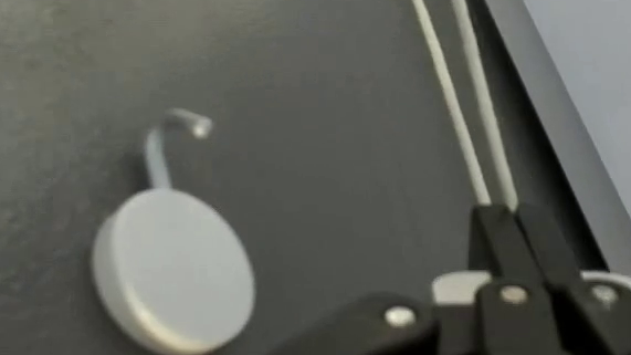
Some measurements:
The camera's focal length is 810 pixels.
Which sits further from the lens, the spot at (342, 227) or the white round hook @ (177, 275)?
The spot at (342, 227).

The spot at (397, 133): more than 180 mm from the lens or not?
Yes.

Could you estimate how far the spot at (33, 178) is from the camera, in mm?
152 mm.

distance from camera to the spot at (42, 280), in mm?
142 mm.

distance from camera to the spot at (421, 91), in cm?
30.9 cm.

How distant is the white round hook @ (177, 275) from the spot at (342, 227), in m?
0.071 m.

